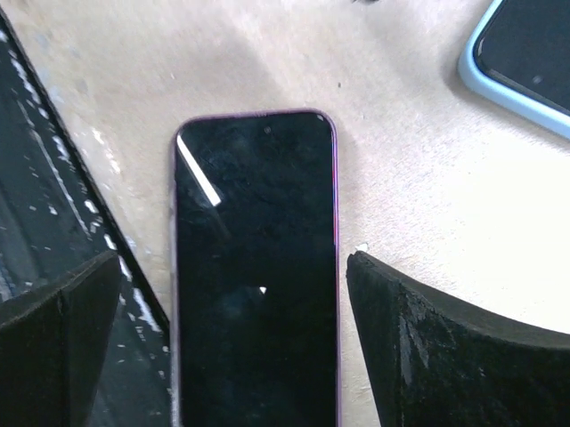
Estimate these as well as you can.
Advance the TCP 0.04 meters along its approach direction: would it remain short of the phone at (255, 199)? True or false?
false
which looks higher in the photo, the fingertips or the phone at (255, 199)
the phone at (255, 199)
